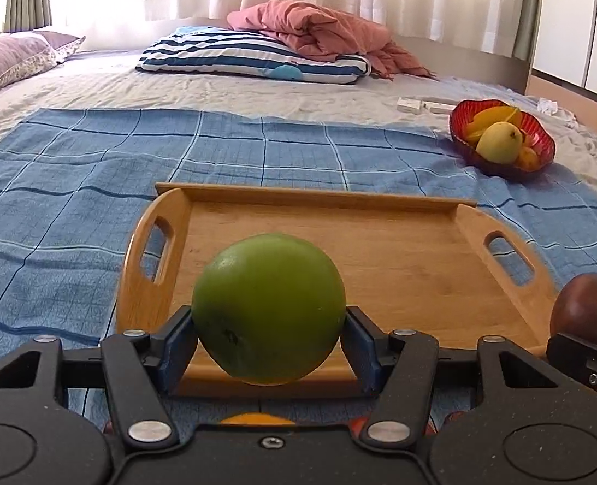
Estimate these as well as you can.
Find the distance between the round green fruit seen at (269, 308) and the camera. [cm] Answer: 12.4
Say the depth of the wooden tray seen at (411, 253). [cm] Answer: 38.8
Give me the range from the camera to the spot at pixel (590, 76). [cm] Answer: 114.8
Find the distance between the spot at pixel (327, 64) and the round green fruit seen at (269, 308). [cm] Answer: 111.3
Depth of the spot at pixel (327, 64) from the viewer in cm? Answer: 109.8
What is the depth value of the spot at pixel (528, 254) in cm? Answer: 35.3
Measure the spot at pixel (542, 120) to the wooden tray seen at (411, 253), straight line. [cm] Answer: 104.1
